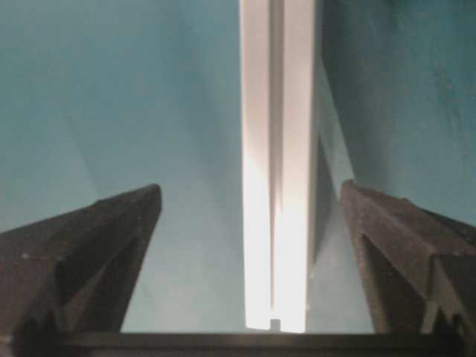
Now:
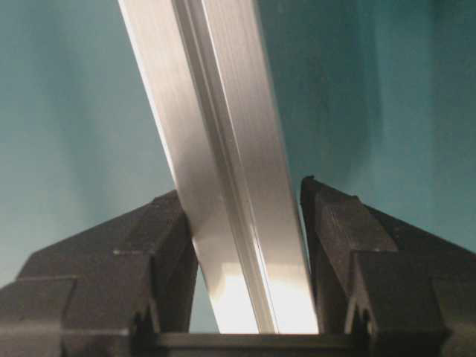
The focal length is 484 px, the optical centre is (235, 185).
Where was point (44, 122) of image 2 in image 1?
[193, 157]
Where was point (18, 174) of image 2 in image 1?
[172, 205]
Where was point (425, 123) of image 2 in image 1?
out of view
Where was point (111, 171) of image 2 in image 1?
hidden
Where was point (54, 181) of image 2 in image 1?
[203, 209]
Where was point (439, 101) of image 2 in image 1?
out of view
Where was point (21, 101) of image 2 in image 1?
[173, 140]
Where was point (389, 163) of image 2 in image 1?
out of view
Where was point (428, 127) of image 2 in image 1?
out of view
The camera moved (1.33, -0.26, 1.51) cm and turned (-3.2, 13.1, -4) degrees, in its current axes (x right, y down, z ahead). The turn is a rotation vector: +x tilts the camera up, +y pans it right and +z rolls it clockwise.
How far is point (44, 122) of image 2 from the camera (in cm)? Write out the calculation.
Match in image 1: (193, 157)
Lens distortion: small
Without the rotation = (193, 157) rotated by (3.2, -13.1, 4) degrees = (80, 121)
Shift in x = 80 - 44 = 36 px
Pixels from centre = 80 - 235 = -155 px
Depth = (focal length × move right - pixels from centre × move ahead) / shift = (484 × 1.33 - (-155) × 1.51) / 36 = (643.72 - (-234.05)) / 36 = 877.77 / 36 = 24.4 cm
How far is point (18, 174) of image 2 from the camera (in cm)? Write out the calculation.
Match in image 1: (172, 205)
Lens distortion: small
Without the rotation = (172, 205) rotated by (3.2, -13.1, 4) degrees = (54, 170)
Shift in x = 54 - 18 = 36 px
Pixels from centre = 54 - 235 = -181 px
Depth = (focal length × move right - pixels from centre × move ahead) / shift = (484 × 1.33 - (-181) × 1.51) / 36 = (643.72 - (-273.31)) / 36 = 917.03 / 36 = 25.5 cm
